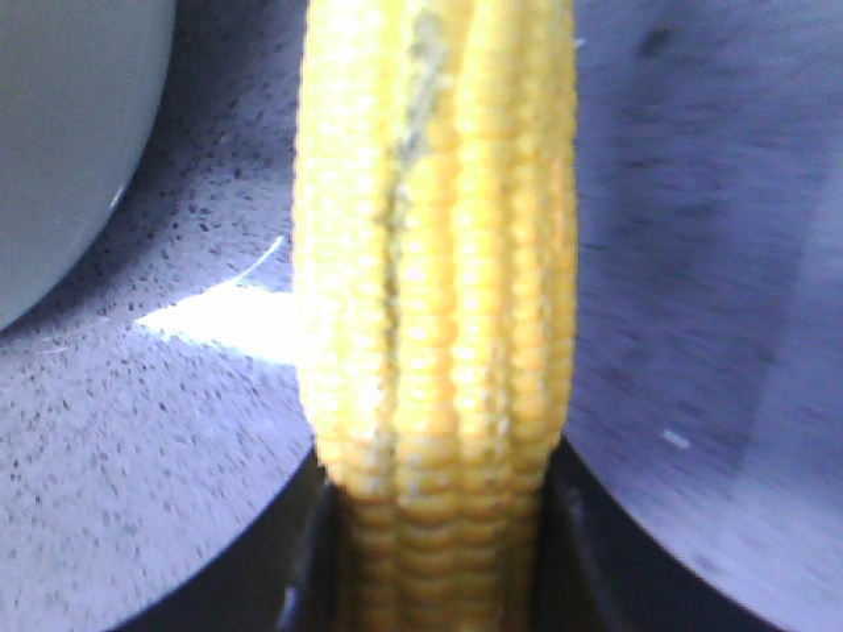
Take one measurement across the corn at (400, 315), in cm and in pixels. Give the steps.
Actual size ≈ 3.8 cm
Edges: (300, 315), (573, 315)
Size in pixels = 573 − 300 = 273 px
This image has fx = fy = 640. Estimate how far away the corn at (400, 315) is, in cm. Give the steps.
Depth = focal length × actual size / size in pixels = 640 × 3.8 / 273 = 8.9 cm
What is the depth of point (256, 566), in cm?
7.4
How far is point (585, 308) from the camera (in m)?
0.189
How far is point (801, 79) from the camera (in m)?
0.173
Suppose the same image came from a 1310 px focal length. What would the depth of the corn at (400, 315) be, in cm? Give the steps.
Depth = focal length × actual size / size in pixels = 1310 × 3.8 / 273 = 18.2 cm
